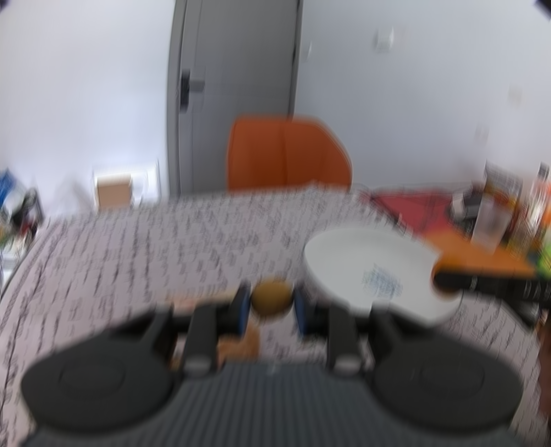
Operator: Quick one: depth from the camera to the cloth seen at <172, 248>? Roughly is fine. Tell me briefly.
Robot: The cloth seen at <172, 248> sits about 1 foot away.
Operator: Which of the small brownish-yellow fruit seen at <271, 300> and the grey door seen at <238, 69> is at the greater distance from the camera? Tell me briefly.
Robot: It would be the grey door.
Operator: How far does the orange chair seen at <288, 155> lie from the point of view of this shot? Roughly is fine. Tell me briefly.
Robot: Looks like 3 feet.
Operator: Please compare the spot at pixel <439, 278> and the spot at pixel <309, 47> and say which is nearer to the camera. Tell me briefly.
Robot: Going with the spot at pixel <439, 278>.
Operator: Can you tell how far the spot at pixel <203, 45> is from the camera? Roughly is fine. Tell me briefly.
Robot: It's 4 feet away.
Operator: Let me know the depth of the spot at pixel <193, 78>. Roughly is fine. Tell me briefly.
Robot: 4 feet, roughly.
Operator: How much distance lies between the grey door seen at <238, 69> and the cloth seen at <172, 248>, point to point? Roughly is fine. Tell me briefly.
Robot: Roughly 5 feet.
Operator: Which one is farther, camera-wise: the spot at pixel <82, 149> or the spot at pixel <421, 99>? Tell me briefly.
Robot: I think the spot at pixel <82, 149>.
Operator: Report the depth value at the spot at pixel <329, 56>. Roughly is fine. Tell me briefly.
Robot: I'd say 4 feet.
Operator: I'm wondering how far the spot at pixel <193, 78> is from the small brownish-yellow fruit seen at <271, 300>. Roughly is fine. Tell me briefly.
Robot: 5 feet
